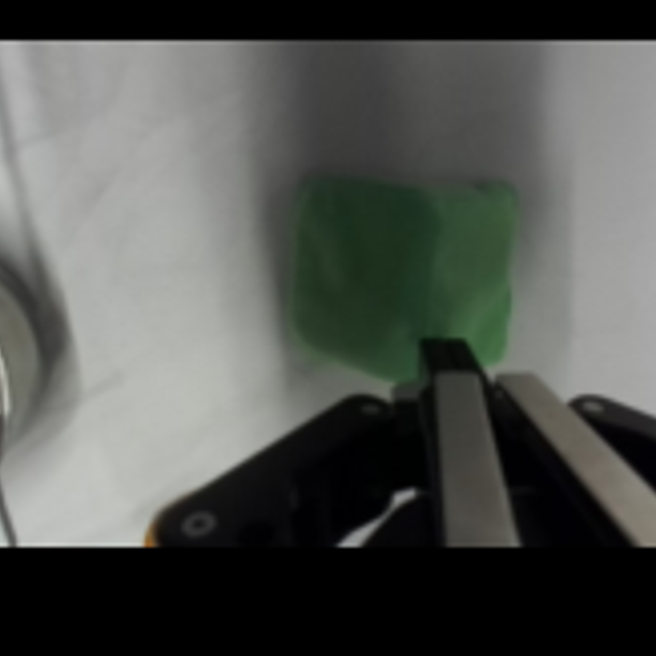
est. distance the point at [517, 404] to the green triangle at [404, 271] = 3in.
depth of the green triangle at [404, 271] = 7in.
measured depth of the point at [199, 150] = 8in.
